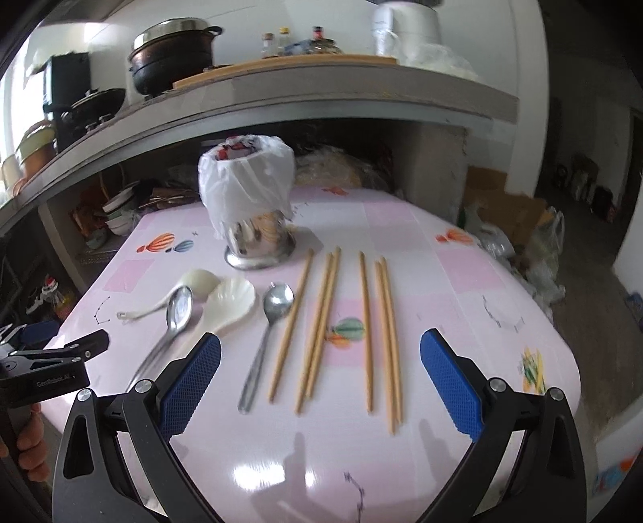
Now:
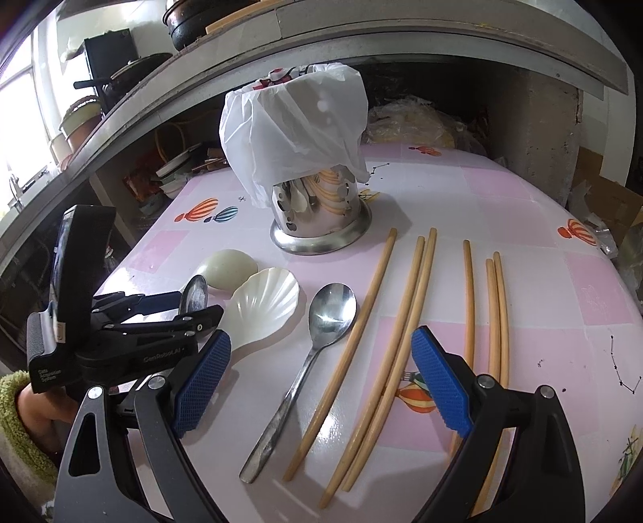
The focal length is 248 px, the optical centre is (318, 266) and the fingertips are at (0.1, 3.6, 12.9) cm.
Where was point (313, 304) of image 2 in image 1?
[266, 297]
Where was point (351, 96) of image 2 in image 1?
[285, 166]
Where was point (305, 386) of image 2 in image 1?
[267, 346]
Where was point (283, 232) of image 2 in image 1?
[235, 256]
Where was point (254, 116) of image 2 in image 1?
[228, 178]
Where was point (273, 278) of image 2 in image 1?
[235, 284]
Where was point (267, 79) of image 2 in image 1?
[227, 145]
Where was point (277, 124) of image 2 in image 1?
[241, 184]
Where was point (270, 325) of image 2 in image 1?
[239, 312]
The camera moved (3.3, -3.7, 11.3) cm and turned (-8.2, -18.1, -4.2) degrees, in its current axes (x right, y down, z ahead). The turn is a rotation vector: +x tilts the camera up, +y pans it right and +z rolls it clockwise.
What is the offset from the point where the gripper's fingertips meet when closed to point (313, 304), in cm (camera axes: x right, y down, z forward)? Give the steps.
Same point in image 1: (266, 297)
Lens distortion: small
Corrected for the turn = (266, 297) rotated by (8.2, 18.1, 4.2) degrees = (345, 260)
Parallax in y = 260 − 304 = -44 px
Pixels from centre = 260 − 266 = -6 px
Depth = (focal length × move down − pixels from centre × move ahead) ÷ parallax = (248 × (-3.7) − (-6) × 11.3) ÷ (-44) = (-917.6 − (-67.8)) ÷ (-44) = -849.8 ÷ (-44) = 19.3 cm
Right of the camera = (x − centre x) × depth ÷ focal length = (313 − 318) × 19.3 ÷ 248 = -0.4 cm
Down from the camera = (y − centre y) × depth ÷ focal length = (304 − 266) × 19.3 ÷ 248 = 3.0 cm
From the fingertips = (right, down, depth) − fingertips = (-0.4, 3.0, 19.3) − (0.1, 3.6, 12.9) = (-0.5, -0.6, 6.4) cm
Between the fingers? no
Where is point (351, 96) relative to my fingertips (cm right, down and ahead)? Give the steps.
Same point in image 1: (285, 166)
Lens distortion: too large to triangulate
Depth ≈ 15.7 cm
Right of the camera ≈ 2.5 cm
Down from the camera ≈ -13.0 cm
From the fingertips = (right, down, depth) − fingertips = (2.5, -13.0, 15.7) − (0.1, 3.6, 12.9) = (2.4, -16.6, 2.8) cm
Between the fingers? no
